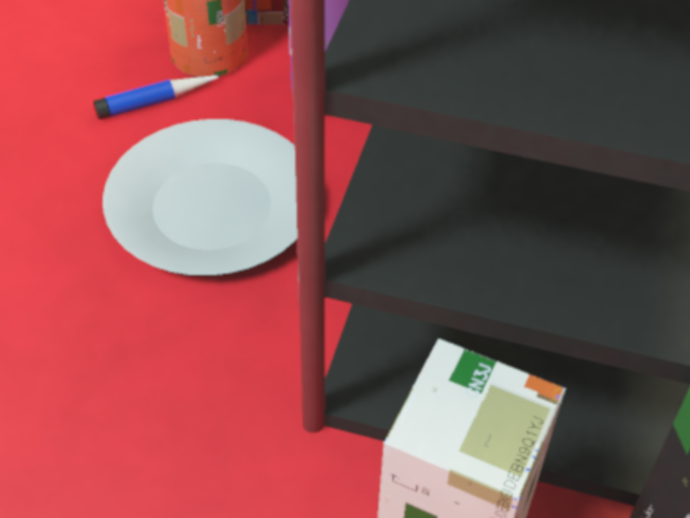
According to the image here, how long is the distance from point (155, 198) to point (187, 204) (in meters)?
0.026

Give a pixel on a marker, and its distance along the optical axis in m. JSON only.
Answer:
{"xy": [145, 96], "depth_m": 0.895}

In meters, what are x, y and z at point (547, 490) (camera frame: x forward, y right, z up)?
(0.687, 0.127, -0.145)

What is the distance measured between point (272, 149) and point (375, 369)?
220 mm

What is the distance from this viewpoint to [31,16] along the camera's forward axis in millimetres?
981

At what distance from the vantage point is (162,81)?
0.903 meters

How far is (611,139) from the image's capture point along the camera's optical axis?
18.68 inches

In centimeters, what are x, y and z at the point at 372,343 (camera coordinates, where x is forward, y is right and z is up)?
(73.9, 1.8, -5.7)

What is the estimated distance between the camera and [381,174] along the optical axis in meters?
0.649

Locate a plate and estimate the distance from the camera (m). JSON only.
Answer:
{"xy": [204, 197], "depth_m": 0.838}

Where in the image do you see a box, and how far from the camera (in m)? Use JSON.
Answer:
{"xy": [459, 480], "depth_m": 0.487}

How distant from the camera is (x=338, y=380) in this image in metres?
0.719

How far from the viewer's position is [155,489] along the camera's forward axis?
684 millimetres

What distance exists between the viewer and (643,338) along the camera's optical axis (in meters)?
0.576

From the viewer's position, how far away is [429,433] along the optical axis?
496mm
